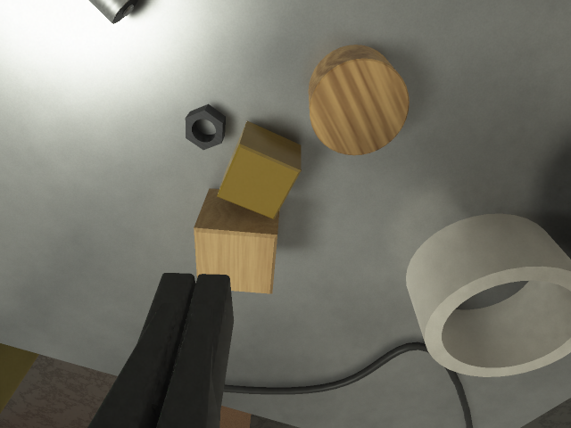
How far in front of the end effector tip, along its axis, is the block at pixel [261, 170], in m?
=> Something like 0.091 metres.
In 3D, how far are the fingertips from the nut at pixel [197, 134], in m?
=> I estimate 0.123 metres.
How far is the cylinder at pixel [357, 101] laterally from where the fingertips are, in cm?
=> That's 5.3 centimetres to the right.
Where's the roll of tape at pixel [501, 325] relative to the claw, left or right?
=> Right for the roll of tape at pixel [501, 325].
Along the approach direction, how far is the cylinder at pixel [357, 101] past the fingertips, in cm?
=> Roughly 9.5 centimetres ahead of the tips.
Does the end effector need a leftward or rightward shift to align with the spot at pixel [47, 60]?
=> The answer is left.
